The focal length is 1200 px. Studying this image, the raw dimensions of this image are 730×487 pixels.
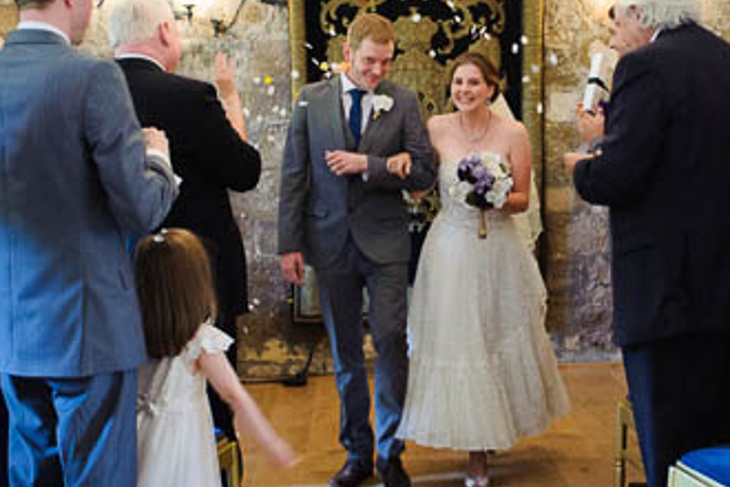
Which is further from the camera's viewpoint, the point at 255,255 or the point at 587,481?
the point at 255,255

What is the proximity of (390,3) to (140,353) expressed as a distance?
437 cm

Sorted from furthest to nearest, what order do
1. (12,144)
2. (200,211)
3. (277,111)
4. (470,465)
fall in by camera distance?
(277,111)
(470,465)
(200,211)
(12,144)

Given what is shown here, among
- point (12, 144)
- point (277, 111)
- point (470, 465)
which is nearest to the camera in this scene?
point (12, 144)

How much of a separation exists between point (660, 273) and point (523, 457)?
1.87 meters

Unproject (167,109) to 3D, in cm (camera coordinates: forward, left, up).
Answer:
(370, 60, 41)

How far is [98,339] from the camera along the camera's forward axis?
2674mm

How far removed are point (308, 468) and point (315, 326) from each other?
80.7 inches

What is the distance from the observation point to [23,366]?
2704 mm

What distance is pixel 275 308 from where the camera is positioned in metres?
6.91

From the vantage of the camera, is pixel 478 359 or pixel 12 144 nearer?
pixel 12 144

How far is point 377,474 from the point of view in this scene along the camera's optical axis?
4.64 metres

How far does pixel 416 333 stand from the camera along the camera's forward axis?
451 cm

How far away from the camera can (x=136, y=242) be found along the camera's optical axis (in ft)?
10.4

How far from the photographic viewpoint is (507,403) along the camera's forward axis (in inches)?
176

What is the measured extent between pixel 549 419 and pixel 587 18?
299 centimetres

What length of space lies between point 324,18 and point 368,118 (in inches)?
95.5

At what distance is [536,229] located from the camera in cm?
530

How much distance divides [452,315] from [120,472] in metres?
1.87

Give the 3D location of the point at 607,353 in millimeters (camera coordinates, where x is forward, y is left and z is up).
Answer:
(6987, -1424, -641)

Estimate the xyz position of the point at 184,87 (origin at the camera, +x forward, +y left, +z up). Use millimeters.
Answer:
(3733, 554, 484)

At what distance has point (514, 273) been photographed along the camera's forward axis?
451cm

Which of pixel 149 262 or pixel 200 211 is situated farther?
pixel 200 211
